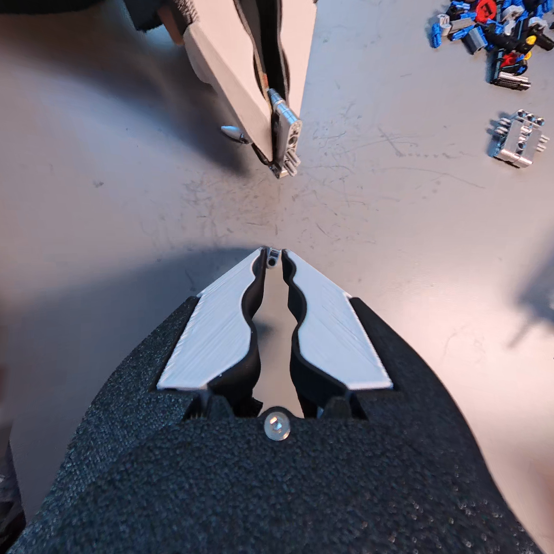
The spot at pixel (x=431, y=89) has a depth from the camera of 18 cm.
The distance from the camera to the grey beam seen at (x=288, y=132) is 12 cm.
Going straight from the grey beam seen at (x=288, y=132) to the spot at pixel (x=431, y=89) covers 15 cm.
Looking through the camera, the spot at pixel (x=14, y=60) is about 17 cm away.
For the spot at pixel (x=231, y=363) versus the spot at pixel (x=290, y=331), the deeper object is the spot at pixel (x=290, y=331).
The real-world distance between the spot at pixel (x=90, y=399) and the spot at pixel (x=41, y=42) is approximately 26 cm.
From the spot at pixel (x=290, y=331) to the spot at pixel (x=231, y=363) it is 10 cm.
